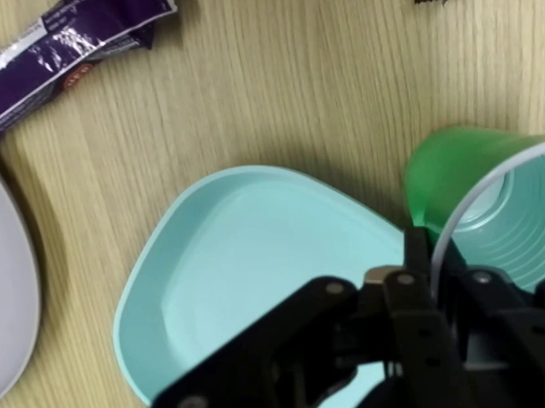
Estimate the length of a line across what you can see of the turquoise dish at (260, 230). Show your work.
True size: about 15.7 cm
Edges: (114, 326), (346, 196)
Apparent size = sqrt((346 - 114)^2 + (326 - 196)^2) = 266 px
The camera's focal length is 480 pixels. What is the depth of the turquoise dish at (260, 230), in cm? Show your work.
Distance = focal length * true size / apparent size = 480 * 15.7 / 266 = 28.3 cm
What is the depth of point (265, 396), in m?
0.091
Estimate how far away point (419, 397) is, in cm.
8.0
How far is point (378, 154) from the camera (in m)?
0.263
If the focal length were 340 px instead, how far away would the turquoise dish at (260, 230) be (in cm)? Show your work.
Distance = focal length * true size / apparent size = 340 * 15.7 / 266 = 20.1 cm
